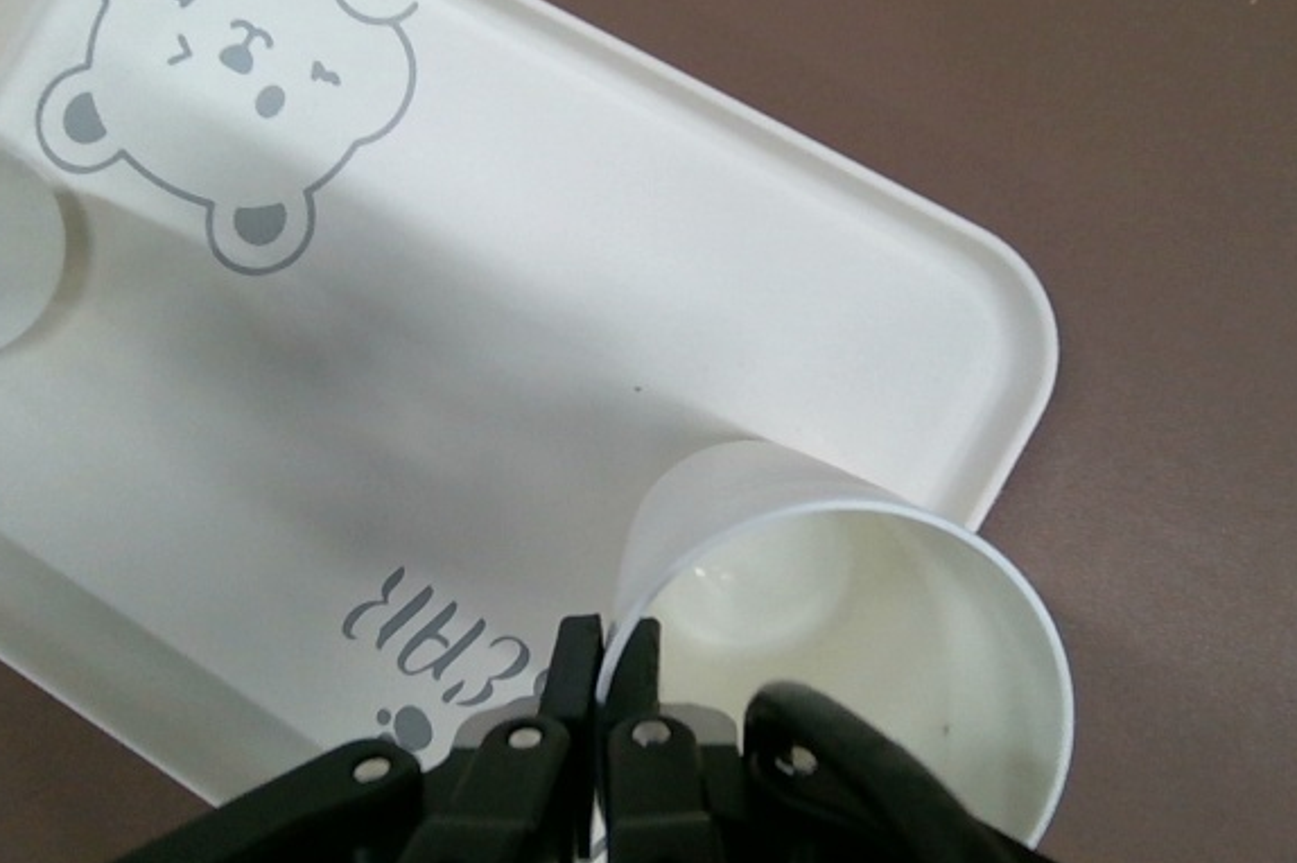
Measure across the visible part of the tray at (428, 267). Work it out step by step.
True span ~ 22.5 cm
Edge pixels: (199, 792), (594, 30)
Span in the image = sqrt((594 - 199)**2 + (792 - 30)**2) = 858 px
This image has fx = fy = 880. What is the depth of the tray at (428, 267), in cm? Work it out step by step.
Distance = focal length * true span / span in the image = 880 * 22.5 / 858 = 23.1 cm
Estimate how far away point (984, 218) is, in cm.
22.9
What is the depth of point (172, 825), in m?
0.23
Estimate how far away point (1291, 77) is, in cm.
22.5
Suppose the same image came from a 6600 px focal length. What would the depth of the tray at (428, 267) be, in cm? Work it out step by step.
Distance = focal length * true span / span in the image = 6600 * 22.5 / 858 = 173.1 cm
